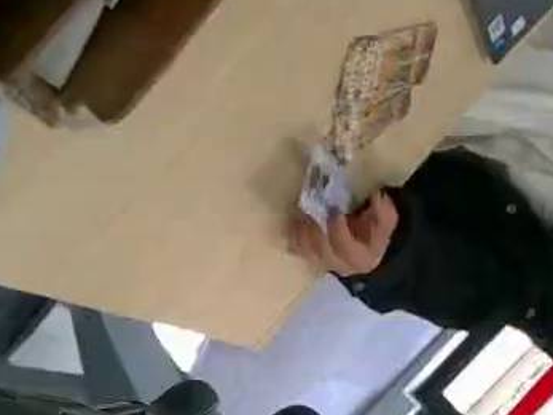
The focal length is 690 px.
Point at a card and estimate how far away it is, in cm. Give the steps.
Pixel: (324, 200)
Endpoints: (319, 223), (336, 160)
Apparent size = √((336 − 319)² + (223 − 160)²) = 65 px
Actual size ≈ 5.7 cm
Depth = focal length × actual size ÷ apparent size = 690 × 5.7 ÷ 65 = 60.5 cm
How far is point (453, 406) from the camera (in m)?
3.752
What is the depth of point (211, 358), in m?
2.228
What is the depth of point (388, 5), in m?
0.524
